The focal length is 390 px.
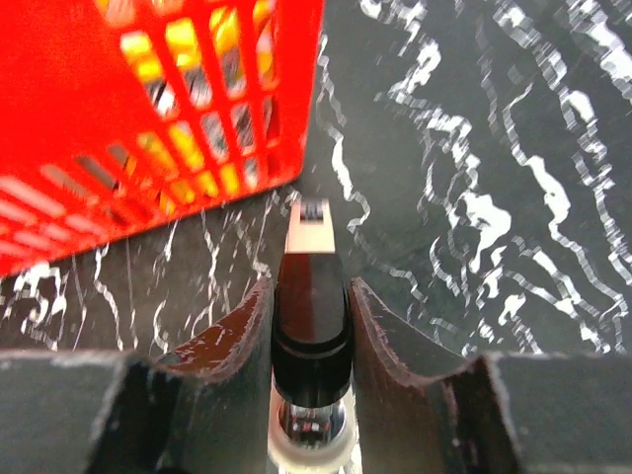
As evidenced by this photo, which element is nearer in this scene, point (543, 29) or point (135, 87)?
point (135, 87)

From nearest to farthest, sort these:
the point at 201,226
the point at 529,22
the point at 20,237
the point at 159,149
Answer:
the point at 159,149 → the point at 20,237 → the point at 201,226 → the point at 529,22

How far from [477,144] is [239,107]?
7.68 inches

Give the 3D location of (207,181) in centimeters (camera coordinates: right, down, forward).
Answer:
(-6.8, -3.7, 23.5)

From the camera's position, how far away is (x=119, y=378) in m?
0.033

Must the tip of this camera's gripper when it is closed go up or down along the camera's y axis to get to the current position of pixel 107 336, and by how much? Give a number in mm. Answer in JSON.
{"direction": "down", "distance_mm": 42}

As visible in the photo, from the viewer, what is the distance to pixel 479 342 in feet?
0.804

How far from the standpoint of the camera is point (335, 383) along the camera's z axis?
0.420 ft

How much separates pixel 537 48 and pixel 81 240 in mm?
383

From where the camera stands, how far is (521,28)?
33.3 cm

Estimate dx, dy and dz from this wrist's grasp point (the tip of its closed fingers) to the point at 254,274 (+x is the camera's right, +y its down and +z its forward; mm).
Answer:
(-43, 3, 113)

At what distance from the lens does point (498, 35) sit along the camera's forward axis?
330 millimetres

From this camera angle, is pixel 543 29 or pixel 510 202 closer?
pixel 510 202

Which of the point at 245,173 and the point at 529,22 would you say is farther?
the point at 529,22

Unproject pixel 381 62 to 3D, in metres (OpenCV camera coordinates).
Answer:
(0.052, -0.149, 0.322)

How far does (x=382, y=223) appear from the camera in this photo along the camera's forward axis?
27.3 centimetres

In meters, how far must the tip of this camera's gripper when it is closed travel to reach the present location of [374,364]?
0.079

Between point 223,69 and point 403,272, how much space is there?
16.9 cm

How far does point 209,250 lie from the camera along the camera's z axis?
10.56 inches

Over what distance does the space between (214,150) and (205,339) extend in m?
0.136

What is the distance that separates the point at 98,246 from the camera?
27.0 cm

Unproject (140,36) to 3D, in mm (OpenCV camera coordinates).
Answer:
(-58, -66, 124)

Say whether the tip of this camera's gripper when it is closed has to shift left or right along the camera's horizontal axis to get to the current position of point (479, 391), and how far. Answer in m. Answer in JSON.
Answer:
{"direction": "right", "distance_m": 0.016}

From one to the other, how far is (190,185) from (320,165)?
0.102 meters

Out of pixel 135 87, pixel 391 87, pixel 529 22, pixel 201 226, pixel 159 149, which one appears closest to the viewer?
pixel 135 87

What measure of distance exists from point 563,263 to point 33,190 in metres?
0.314

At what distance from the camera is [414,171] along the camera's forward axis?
28.7cm
